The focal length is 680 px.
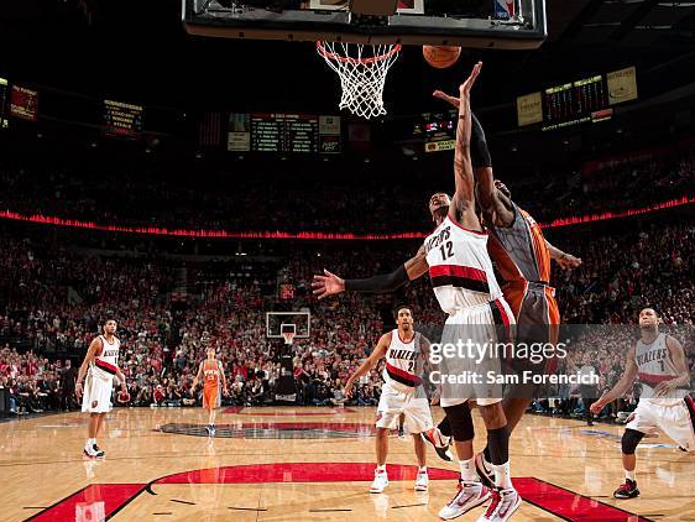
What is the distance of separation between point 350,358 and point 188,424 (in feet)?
30.1

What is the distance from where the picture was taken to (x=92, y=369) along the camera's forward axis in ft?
32.8

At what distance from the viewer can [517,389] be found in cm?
431

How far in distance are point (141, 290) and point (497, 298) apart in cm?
2517

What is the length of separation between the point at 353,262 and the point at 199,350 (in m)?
9.71

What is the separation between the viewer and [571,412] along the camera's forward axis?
17.8 metres

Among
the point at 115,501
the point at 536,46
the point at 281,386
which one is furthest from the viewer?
the point at 281,386

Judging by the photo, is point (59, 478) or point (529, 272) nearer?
point (529, 272)

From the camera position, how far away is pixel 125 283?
2763 centimetres

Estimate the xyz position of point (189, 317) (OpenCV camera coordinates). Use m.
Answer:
(-6.14, 2.19, 26.38)

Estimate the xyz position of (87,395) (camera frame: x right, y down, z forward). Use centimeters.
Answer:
(-382, 197, 991)

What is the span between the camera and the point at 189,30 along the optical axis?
197 inches

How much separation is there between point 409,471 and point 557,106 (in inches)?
807

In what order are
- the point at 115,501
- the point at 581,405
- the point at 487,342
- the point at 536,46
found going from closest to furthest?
the point at 487,342 → the point at 536,46 → the point at 115,501 → the point at 581,405

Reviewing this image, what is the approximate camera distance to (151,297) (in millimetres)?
27427

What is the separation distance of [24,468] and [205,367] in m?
4.97

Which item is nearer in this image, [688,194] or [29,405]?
[29,405]

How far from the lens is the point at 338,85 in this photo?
28.9 metres

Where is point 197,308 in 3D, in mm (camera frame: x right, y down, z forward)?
(-6080, 1929, 27395)

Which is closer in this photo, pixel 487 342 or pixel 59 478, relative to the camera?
pixel 487 342

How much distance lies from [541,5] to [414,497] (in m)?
4.62

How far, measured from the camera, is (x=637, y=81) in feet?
85.2

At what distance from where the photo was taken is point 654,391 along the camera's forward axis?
272 inches
